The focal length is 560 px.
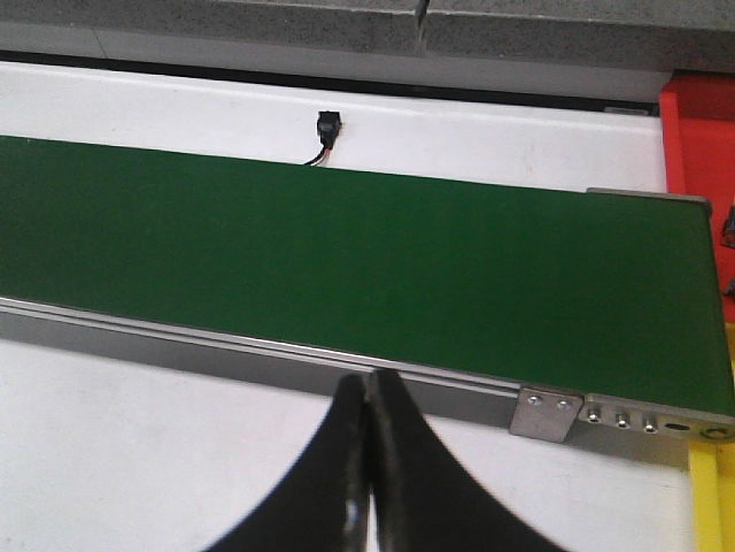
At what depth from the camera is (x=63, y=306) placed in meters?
0.376

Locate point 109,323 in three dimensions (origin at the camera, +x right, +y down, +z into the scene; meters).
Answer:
(-0.167, 0.040, 0.373)

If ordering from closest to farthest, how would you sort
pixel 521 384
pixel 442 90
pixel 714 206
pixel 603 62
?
1. pixel 521 384
2. pixel 714 206
3. pixel 603 62
4. pixel 442 90

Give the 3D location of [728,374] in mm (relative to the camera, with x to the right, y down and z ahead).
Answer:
(196, 60, 307)

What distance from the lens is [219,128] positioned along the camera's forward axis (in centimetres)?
57.2

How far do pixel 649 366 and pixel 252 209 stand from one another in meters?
0.273

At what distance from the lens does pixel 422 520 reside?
6.5cm

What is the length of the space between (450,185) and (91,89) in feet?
1.473

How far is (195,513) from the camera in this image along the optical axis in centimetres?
35.7

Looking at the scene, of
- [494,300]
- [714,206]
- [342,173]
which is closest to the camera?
[494,300]

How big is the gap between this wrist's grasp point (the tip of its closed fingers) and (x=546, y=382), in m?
0.221

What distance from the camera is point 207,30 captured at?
56.2cm

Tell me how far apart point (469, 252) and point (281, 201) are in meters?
0.140

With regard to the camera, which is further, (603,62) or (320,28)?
(320,28)

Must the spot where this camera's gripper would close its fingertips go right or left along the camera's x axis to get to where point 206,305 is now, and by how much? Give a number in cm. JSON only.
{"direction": "left", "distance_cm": 10.5}

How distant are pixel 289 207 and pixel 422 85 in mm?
241

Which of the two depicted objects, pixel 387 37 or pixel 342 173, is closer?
pixel 342 173

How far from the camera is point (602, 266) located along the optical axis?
0.353 meters

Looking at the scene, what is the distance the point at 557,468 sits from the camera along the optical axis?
352 mm

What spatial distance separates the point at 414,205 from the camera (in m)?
0.396

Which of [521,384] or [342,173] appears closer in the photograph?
[521,384]

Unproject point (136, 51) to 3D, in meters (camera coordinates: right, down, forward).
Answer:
(-0.251, -0.232, 0.627)

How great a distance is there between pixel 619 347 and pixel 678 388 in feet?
0.113

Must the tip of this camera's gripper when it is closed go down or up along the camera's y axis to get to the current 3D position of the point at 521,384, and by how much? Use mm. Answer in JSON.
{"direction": "down", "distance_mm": 35}

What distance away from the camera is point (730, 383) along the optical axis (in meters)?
0.304

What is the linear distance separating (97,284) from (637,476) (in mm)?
366

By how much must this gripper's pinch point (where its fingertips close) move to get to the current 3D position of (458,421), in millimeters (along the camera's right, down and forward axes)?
(60, 73, 258)
